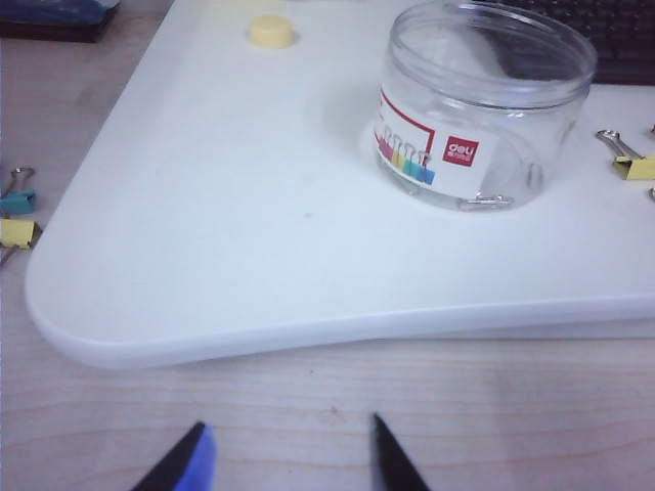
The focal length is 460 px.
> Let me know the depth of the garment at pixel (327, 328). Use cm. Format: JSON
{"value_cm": null}
> Do you have the white worktop in sight? Format: JSON
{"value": true}
